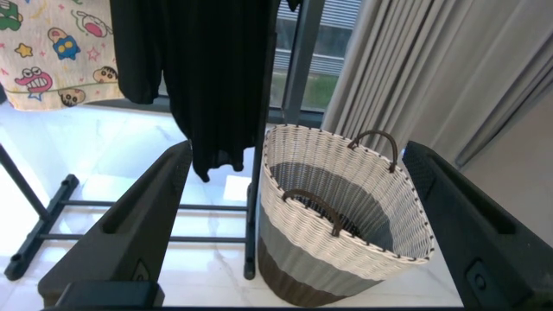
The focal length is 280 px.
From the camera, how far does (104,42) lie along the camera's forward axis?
57.3cm

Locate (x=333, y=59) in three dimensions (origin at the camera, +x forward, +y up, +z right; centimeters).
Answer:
(143.2, 50.9, 30.1)

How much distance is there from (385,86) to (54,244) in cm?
138.0

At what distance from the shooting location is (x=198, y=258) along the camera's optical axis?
0.959 m

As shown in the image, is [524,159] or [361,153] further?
[524,159]

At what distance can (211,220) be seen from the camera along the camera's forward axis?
1078 millimetres

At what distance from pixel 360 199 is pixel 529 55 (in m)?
1.074

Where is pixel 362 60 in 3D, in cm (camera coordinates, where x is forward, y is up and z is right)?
(113.1, 39.9, 35.8)

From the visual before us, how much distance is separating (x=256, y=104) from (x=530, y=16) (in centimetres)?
125.4

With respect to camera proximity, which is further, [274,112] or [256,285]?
[274,112]

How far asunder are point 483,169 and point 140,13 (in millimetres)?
1683

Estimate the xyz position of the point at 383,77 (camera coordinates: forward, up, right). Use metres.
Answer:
(1.171, 0.340, 0.458)

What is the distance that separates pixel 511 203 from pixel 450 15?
870mm

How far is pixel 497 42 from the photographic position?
1.149 m

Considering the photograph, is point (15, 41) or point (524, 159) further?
point (524, 159)

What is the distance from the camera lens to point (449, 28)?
1057 mm

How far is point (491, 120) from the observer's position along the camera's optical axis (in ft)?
4.615

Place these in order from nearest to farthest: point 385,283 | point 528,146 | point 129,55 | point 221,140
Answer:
point 129,55 → point 221,140 → point 385,283 → point 528,146

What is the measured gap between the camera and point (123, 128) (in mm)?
1343

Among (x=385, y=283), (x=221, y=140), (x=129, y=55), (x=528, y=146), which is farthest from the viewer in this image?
(x=528, y=146)

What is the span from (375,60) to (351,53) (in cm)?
10.3

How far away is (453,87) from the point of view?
1.293 m

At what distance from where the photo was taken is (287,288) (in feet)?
2.728
